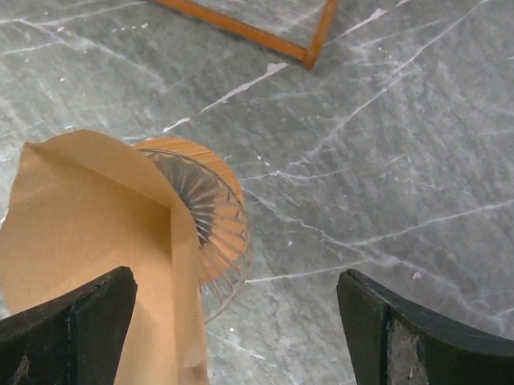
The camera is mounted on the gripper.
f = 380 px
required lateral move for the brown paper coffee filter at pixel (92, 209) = left
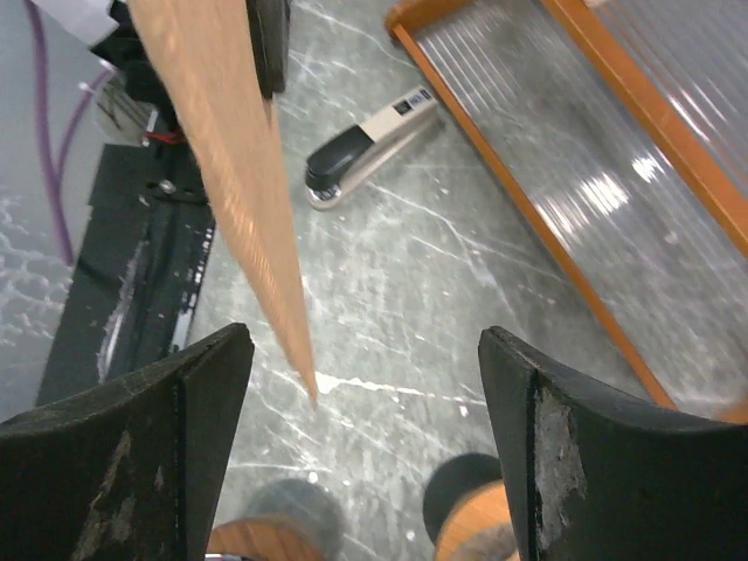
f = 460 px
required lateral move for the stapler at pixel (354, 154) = left
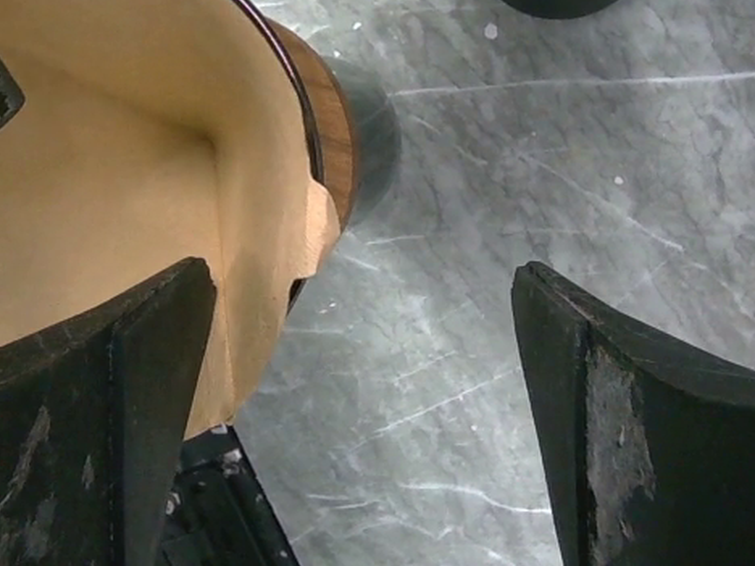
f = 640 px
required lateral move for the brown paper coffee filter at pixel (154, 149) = left
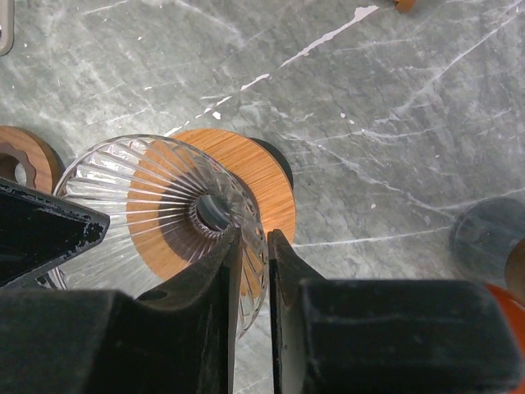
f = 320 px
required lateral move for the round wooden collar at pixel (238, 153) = left
